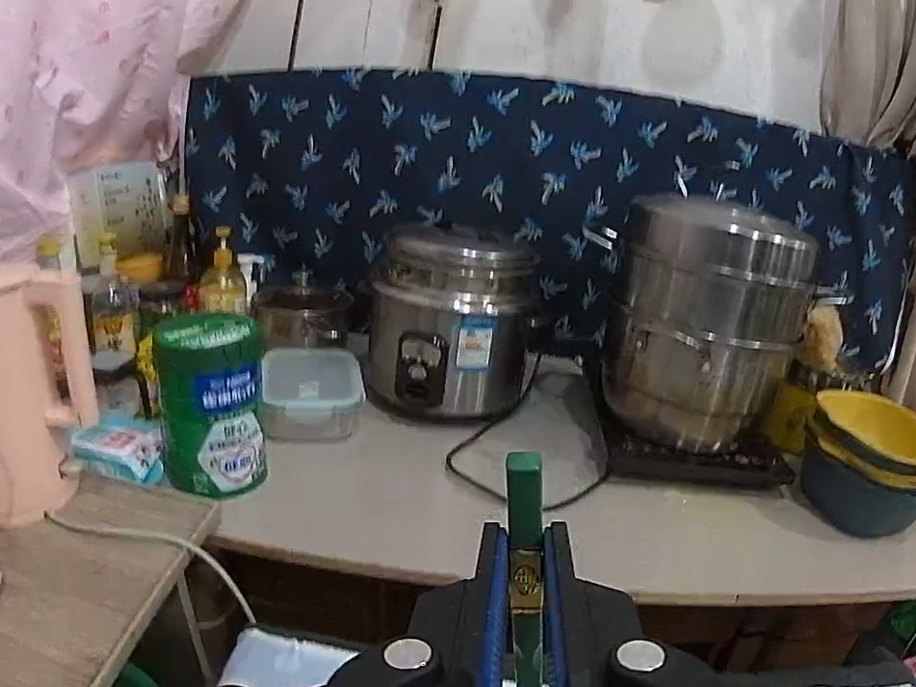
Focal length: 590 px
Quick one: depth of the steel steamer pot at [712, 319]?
71.1 centimetres.
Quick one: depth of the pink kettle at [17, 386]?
40.3 centimetres.
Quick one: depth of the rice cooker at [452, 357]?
80.1 centimetres.
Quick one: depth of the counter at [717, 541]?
67.9 centimetres.
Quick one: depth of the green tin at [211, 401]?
55.2 centimetres.
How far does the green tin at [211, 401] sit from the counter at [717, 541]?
59.8 centimetres.
